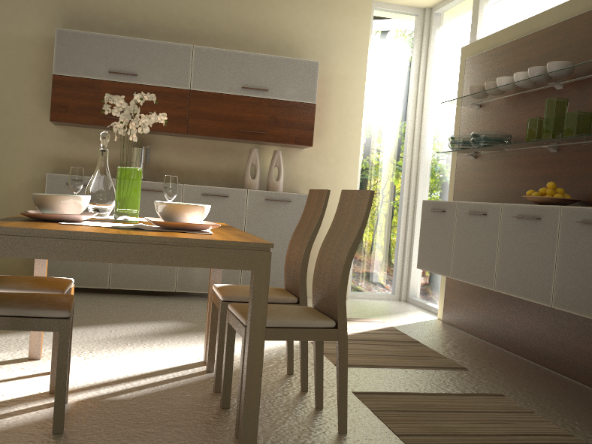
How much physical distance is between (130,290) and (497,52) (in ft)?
12.4

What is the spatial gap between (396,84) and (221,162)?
6.51 feet

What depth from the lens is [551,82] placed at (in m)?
4.30

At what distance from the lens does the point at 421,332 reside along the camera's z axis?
5.21m

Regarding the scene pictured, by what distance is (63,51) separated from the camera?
563cm

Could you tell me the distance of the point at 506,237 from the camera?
4.22 metres

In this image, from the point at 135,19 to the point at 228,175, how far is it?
165 centimetres

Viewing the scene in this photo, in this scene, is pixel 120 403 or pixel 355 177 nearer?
pixel 120 403

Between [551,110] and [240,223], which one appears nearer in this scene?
[551,110]

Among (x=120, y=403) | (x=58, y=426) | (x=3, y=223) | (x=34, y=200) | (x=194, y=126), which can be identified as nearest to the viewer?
(x=3, y=223)

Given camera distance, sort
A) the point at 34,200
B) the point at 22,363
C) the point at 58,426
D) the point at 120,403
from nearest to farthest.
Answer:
the point at 58,426, the point at 34,200, the point at 120,403, the point at 22,363

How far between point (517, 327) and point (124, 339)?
265cm

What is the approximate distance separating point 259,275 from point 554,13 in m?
3.28

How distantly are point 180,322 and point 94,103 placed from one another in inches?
84.8

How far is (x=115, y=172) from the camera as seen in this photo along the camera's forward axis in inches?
240

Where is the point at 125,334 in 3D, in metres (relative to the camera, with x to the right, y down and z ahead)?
(-1.10, 0.73, 4.28)

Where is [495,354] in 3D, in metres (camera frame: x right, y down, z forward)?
(1.37, 0.91, 4.59)

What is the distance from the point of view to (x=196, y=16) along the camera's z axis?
6202mm

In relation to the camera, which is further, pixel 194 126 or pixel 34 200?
pixel 194 126

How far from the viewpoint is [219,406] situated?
2995 mm

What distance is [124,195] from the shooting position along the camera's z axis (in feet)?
9.86

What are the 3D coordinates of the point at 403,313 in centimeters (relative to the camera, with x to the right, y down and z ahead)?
(97, 83, 607)

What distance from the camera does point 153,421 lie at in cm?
273
